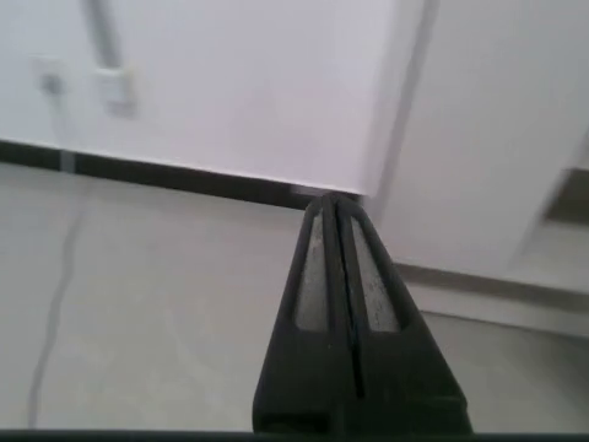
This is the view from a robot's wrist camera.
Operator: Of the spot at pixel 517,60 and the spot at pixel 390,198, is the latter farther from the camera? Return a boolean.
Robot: True
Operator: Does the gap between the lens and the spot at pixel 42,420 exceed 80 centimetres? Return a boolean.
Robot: False
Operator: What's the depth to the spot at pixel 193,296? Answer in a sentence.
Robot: Along the camera's viewing axis, the spot at pixel 193,296 is 66.1 centimetres out.
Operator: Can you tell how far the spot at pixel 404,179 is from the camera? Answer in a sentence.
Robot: The spot at pixel 404,179 lies at roughly 48.8 centimetres from the camera.
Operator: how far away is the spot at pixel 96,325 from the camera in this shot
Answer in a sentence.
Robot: From the viewpoint of this photo, the spot at pixel 96,325 is 62.4 centimetres away.
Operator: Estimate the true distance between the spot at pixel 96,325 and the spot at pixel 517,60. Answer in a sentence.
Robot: The distance of the spot at pixel 96,325 from the spot at pixel 517,60 is about 65.9 centimetres.
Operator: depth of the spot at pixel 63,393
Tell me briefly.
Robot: The spot at pixel 63,393 sits 55.8 centimetres from the camera.
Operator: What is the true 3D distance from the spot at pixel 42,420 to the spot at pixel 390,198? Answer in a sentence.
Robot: The spot at pixel 42,420 and the spot at pixel 390,198 sit about 55.2 centimetres from each other.
